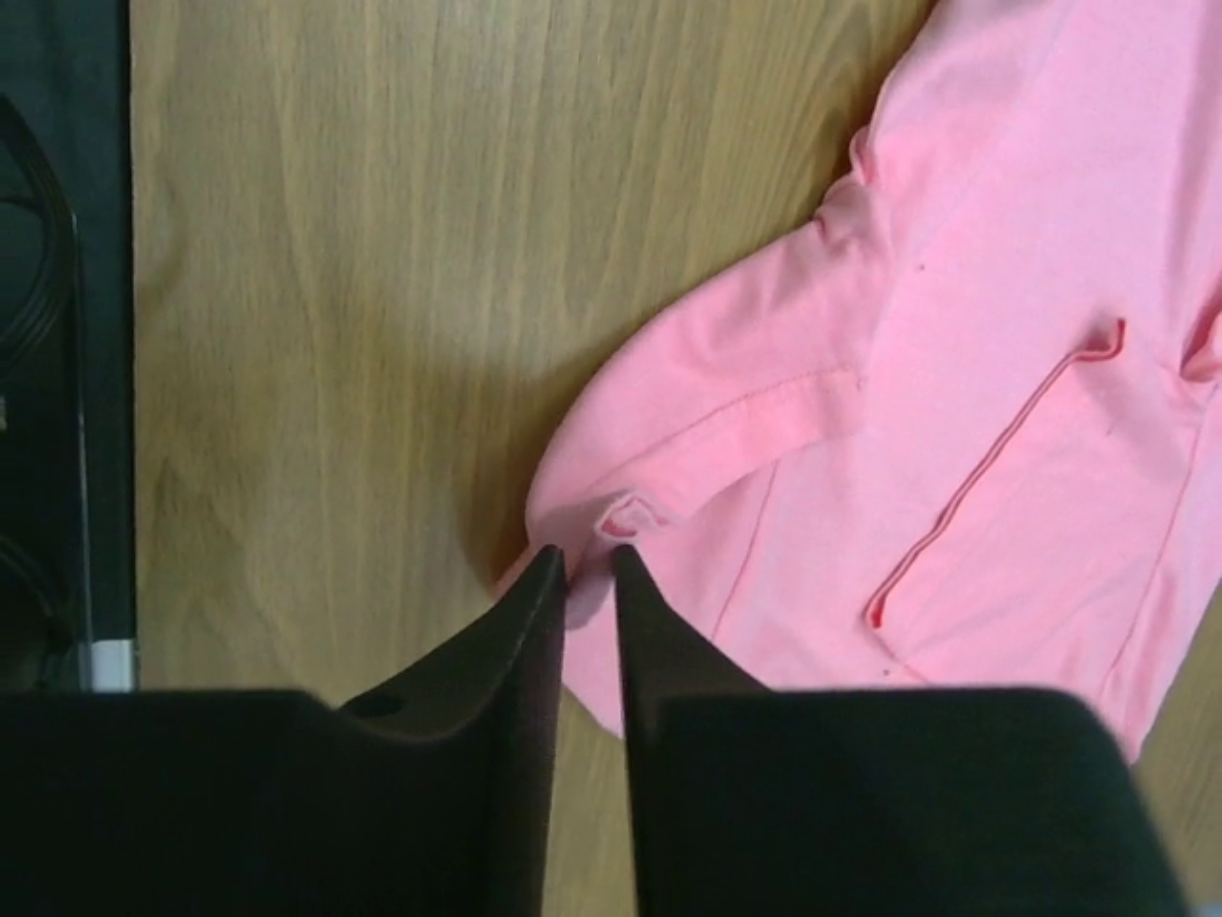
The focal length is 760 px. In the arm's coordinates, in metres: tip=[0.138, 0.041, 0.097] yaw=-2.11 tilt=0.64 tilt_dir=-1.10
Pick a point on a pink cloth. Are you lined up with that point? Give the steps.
Pink cloth: pixel (913, 449)
Where the gripper would land if lowered straight down: (489, 438)
Offset right in the image ≈ 0.157 m
Offset up in the image ≈ -0.024 m
Image right, in the arm's axes = (cos(yaw), sin(yaw)) = (cos(-2.11), sin(-2.11)) = (-0.513, -0.858)
Image up, in the arm's axes = (-sin(yaw), cos(yaw)) = (0.858, -0.513)
Move = offset right * image right + offset up * image up = 0.157 * (-0.513, -0.858) + (-0.024) * (0.858, -0.513) = (-0.101, -0.122) m
Target = tip + move = (0.138, 0.041) + (-0.101, -0.122) = (0.037, -0.081) m
Distance to move = sqrt((-0.101)^2 + (-0.122)^2) = 0.158 m
Lined up (within 0.02 m)? 0.158 >= 0.02, so no
